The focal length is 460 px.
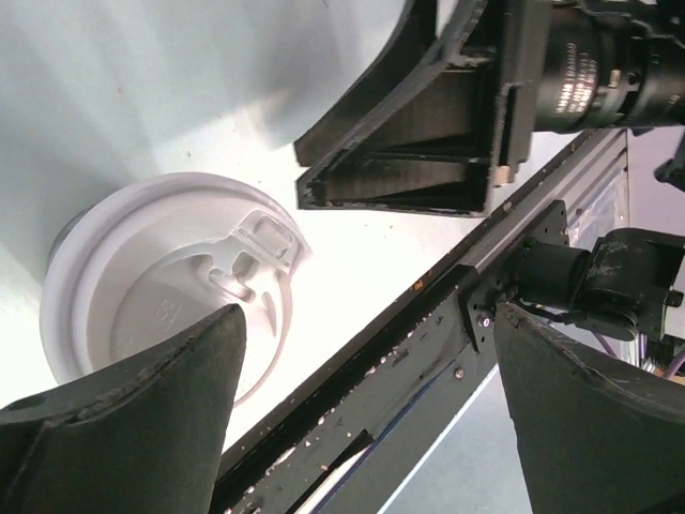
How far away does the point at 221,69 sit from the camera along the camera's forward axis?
0.244m

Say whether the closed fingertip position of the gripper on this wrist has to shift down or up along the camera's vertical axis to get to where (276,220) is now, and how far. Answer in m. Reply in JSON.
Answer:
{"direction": "up", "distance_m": 0.031}

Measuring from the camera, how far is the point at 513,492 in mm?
542

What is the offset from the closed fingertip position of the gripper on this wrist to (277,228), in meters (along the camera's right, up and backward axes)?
(-0.031, 0.028, -0.010)

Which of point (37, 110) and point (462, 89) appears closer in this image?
point (462, 89)

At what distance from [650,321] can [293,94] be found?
318mm

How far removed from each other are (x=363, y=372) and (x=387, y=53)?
0.223 meters

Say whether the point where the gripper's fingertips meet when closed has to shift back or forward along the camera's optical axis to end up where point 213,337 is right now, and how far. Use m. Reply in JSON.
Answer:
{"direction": "back", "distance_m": 0.026}

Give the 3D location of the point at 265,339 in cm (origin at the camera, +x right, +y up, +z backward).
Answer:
(-2.7, -3.0, -16.7)

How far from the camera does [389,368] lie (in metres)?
0.366

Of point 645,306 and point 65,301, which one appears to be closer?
point 65,301

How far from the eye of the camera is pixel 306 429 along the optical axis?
320 millimetres

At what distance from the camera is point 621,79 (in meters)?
0.194

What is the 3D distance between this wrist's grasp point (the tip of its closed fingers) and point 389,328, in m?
0.219

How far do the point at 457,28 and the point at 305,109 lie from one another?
0.444 ft

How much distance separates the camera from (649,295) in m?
0.342

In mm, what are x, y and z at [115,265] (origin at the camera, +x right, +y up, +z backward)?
(-63, -2, -132)

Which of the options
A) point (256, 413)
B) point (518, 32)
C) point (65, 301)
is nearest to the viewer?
point (65, 301)

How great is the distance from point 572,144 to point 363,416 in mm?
396

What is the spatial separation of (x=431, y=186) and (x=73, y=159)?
0.158m

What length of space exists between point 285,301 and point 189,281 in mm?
36

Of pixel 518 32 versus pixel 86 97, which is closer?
pixel 518 32

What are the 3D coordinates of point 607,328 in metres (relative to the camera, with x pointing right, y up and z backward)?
(0.222, -0.060, -0.370)

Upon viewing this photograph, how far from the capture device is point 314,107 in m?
0.284

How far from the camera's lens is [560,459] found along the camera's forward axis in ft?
0.308

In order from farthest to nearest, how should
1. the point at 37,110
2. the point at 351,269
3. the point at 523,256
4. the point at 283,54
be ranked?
the point at 523,256 > the point at 351,269 > the point at 283,54 > the point at 37,110

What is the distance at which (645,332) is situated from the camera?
0.354m
